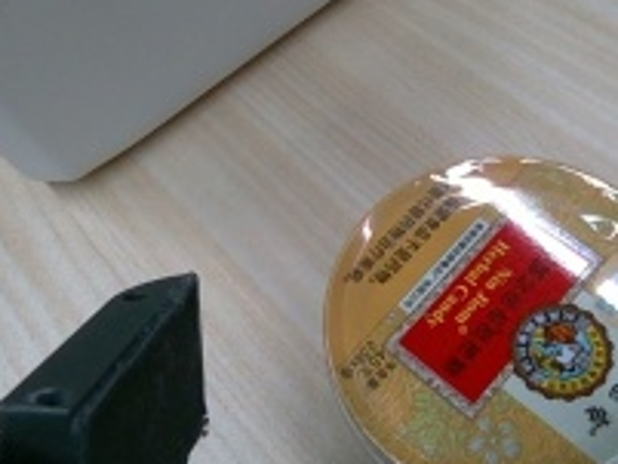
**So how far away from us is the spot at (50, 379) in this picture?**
7.0 cm

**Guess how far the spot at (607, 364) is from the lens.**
11.4 cm

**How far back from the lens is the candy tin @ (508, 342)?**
11.9 cm

